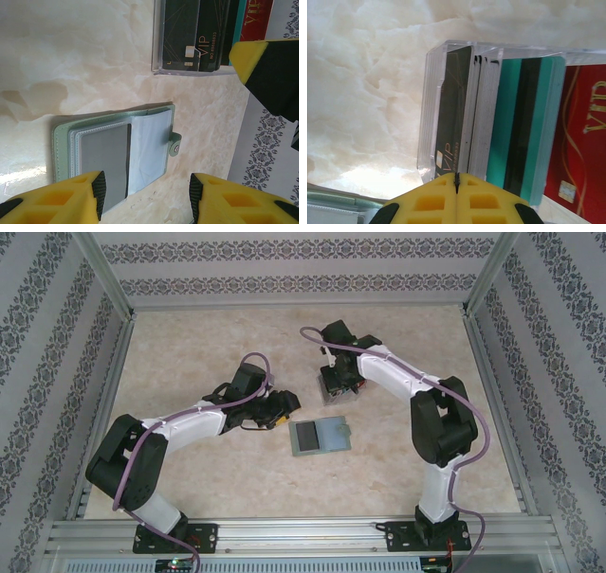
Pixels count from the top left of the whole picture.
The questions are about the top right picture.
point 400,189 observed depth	16.9 cm.
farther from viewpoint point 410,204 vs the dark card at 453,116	The dark card at 453,116.
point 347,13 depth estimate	15.1 cm.
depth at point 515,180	10.9 cm.
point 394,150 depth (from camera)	16.5 cm.
